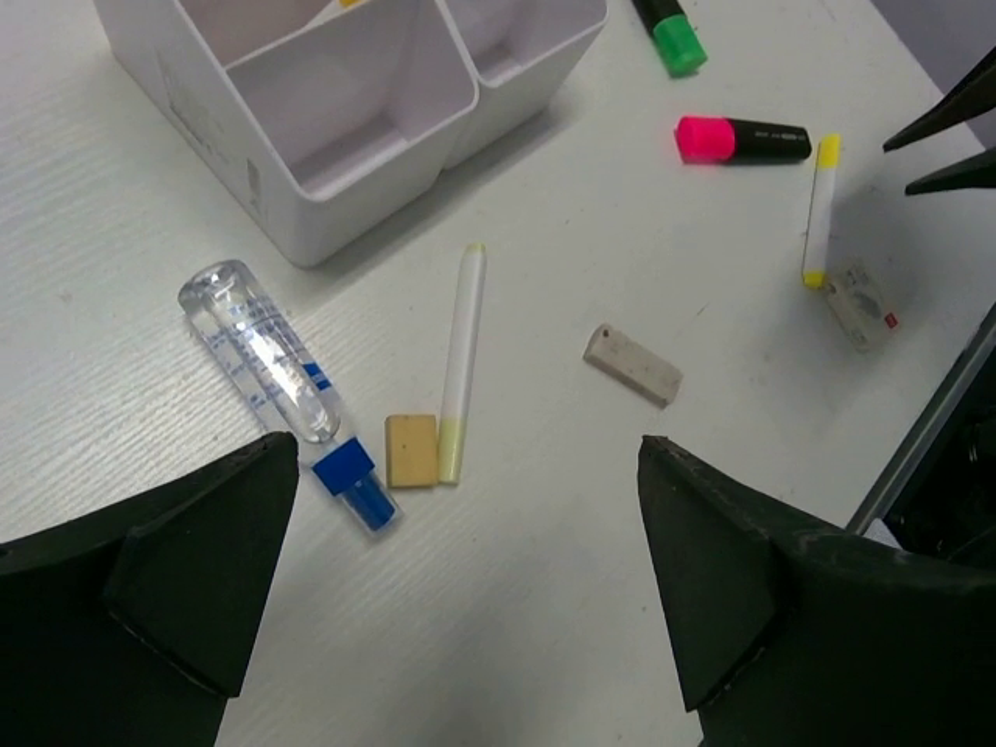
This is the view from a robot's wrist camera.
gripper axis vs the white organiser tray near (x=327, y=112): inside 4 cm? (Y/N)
N.

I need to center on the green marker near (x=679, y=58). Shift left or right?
Right.

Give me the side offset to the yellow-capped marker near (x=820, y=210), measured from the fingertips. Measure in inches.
9.2 in to the right.

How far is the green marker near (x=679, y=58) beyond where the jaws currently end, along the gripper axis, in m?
Approximately 0.328 m.

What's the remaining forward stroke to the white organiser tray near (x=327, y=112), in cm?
Approximately 18.8 cm.

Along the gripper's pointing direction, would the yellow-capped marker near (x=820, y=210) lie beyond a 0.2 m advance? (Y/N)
Y.

